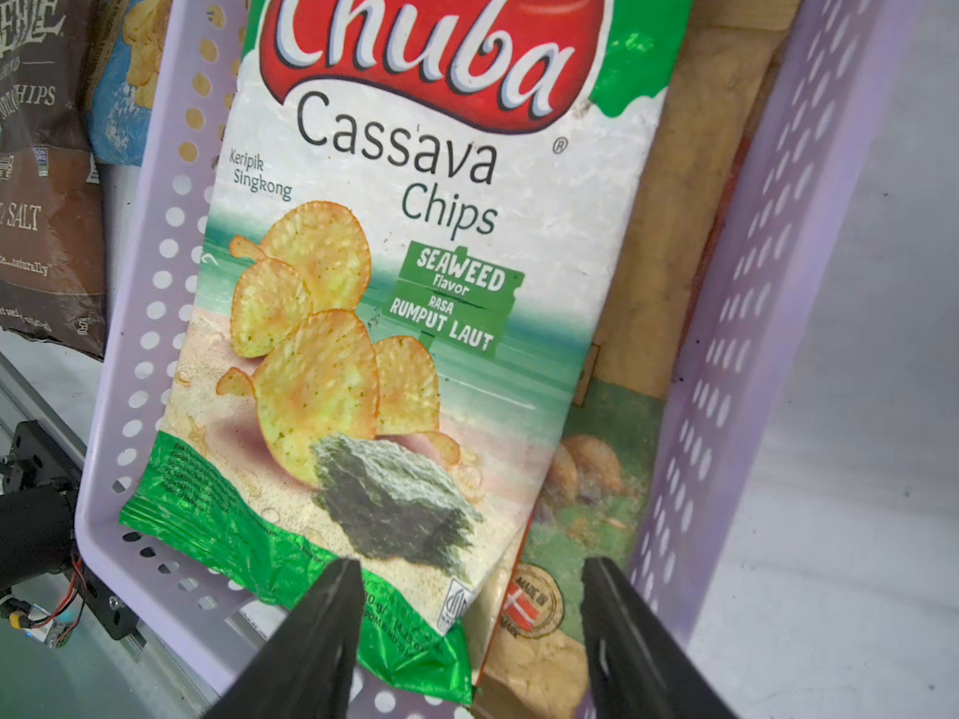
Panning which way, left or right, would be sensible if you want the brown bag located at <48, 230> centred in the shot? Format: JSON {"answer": "left"}
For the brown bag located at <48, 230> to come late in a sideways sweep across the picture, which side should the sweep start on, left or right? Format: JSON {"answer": "right"}
